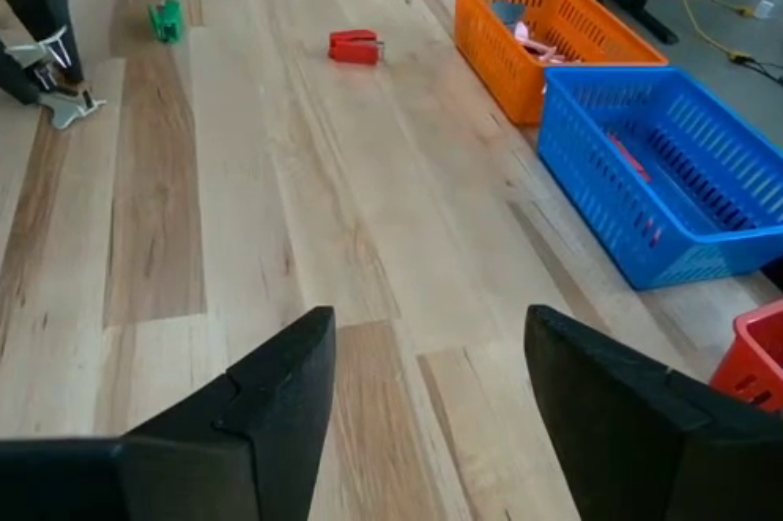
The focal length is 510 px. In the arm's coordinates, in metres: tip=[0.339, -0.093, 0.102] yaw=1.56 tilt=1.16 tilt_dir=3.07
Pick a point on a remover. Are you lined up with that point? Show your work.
Remover: at (71, 107)
Spot straight below the gripper: (381, 506)
Error right in the image ≈ -0.191 m
Error up in the image ≈ 0.206 m
Image right, in the arm's axes = (cos(yaw), sin(yaw)) = (cos(1.56), sin(1.56)) = (0.011, 1.000)
Image up, in the arm's axes = (-sin(yaw), cos(yaw)) = (-1.000, 0.011)
Move = error right × image right + error up × image up = -0.191 × (0.011, 1.000) + 0.206 × (-1.000, 0.011) = (-0.208, -0.189) m
New position = tip + move = (0.339, -0.093) + (-0.208, -0.189) = (0.131, -0.282) m
Length of the move = √((-0.208)² + (-0.189)²) = 0.281 m
Lined up (within 0.02 m)? 0.281 ≥ 0.02, so no
